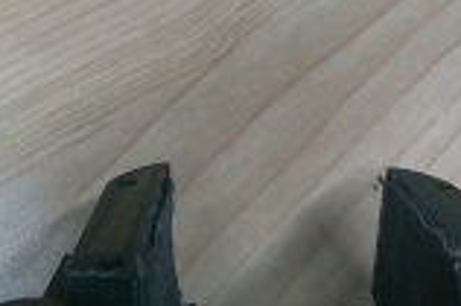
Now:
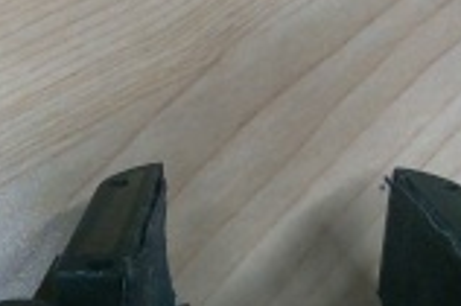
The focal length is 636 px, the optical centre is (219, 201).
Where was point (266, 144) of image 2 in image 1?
[279, 135]
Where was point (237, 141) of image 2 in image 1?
[250, 132]
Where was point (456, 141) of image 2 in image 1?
out of view
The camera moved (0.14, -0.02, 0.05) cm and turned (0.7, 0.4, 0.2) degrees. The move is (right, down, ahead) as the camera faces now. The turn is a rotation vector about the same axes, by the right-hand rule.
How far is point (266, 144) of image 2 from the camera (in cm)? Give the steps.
In image 1: (279, 135)
Lens distortion: small
Without the rotation = (279, 135) rotated by (-0.7, -0.4, -0.2) degrees = (274, 143)
Disparity in x = 274 - 266 = 8 px, too small to triangulate
Estimated depth ≈ 12.2 cm
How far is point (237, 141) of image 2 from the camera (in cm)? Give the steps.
In image 1: (250, 132)
Lens distortion: small
Without the rotation = (250, 132) rotated by (-0.7, -0.4, -0.2) degrees = (245, 140)
Disparity in x = 245 - 237 = 8 px, too small to triangulate
Estimated depth ≈ 12.2 cm
